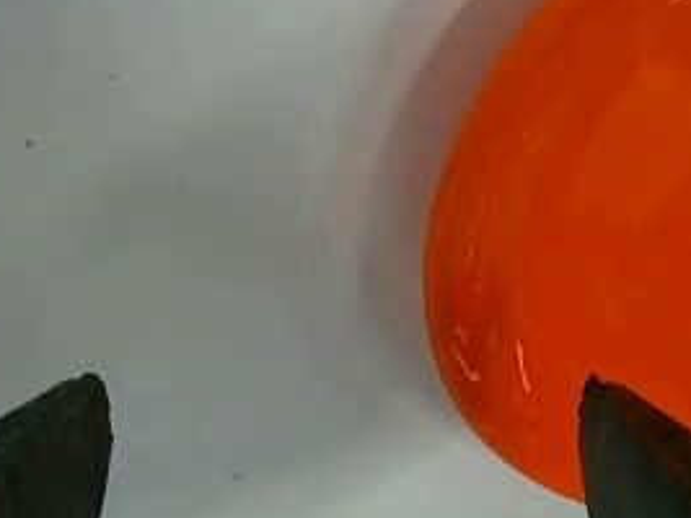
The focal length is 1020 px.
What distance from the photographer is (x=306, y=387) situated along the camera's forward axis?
0.651 ft

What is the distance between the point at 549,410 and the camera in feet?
0.634

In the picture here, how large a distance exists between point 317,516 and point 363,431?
0.094 feet

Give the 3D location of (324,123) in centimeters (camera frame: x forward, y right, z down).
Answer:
(16.2, -0.3, -2.2)

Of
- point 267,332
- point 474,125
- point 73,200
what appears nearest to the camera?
point 474,125

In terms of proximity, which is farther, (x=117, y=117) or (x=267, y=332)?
(x=267, y=332)

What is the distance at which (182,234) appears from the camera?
173 millimetres

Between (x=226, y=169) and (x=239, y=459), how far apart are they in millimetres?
72

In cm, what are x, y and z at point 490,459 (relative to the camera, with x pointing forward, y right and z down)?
(21.8, 3.1, 4.3)

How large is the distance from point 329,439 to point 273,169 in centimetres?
6.7

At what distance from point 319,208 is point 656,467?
0.081 meters

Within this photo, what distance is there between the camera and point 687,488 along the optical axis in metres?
0.098

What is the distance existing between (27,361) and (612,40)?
0.117 meters

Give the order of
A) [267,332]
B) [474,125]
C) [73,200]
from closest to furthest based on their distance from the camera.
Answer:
[474,125] → [73,200] → [267,332]

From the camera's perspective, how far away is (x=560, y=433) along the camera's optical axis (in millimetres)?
196

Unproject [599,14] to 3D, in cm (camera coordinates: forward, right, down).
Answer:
(14.2, 3.6, -3.5)

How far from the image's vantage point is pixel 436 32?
154 millimetres

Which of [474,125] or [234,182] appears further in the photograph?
[234,182]

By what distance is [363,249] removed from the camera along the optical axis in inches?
7.03

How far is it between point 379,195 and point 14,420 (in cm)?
7.1

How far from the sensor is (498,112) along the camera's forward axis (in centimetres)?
14.8

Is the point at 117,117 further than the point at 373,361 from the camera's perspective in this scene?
No

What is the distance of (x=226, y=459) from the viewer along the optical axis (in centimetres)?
21.0
